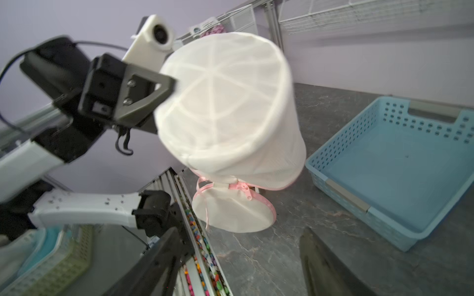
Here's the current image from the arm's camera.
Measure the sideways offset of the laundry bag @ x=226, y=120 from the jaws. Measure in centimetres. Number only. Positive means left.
1.0

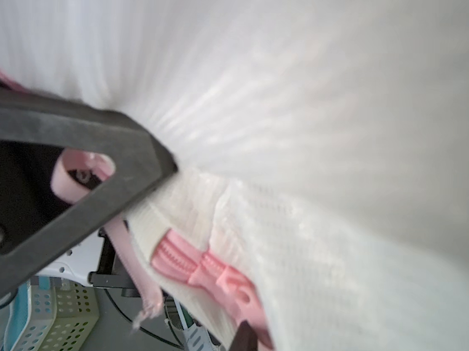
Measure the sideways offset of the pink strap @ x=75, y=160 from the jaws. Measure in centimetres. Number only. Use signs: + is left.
6.3

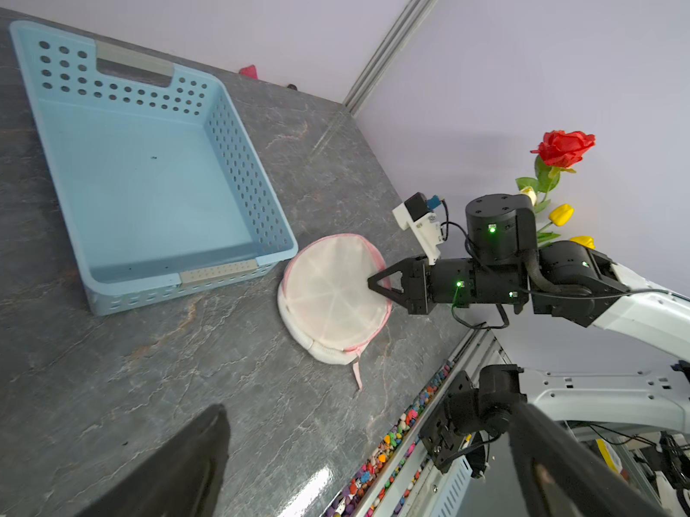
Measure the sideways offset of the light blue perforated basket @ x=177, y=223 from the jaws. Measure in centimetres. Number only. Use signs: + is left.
24.6

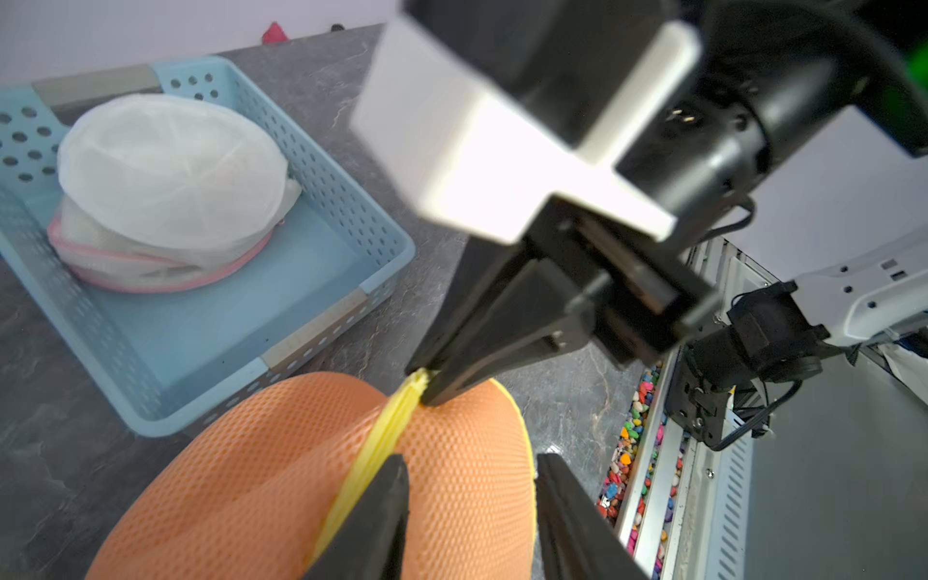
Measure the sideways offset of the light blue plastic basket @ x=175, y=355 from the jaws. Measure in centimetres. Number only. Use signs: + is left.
23.8

